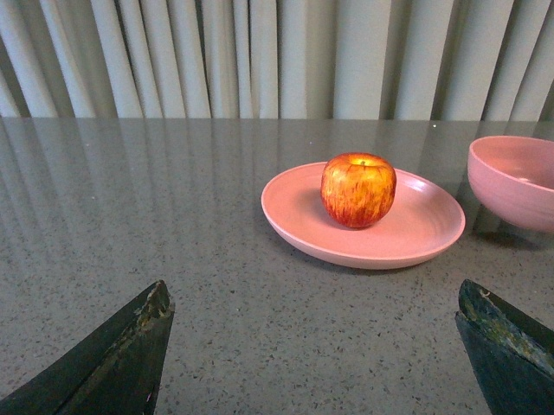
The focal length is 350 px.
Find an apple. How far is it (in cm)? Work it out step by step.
Pixel: (358, 181)
Endpoints: (320, 190), (395, 190)
Size in pixels = 395 − 320 = 75 px
Real size ≈ 6.8 cm
Distance from the camera = focal length × real size / size in pixels = 350 × 6.8 / 75 = 31.7 cm
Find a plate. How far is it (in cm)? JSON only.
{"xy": [424, 222], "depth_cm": 34.5}
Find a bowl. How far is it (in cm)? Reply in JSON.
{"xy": [520, 201], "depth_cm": 27.5}
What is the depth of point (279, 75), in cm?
67.7
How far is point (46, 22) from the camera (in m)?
0.632
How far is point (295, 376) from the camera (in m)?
0.206
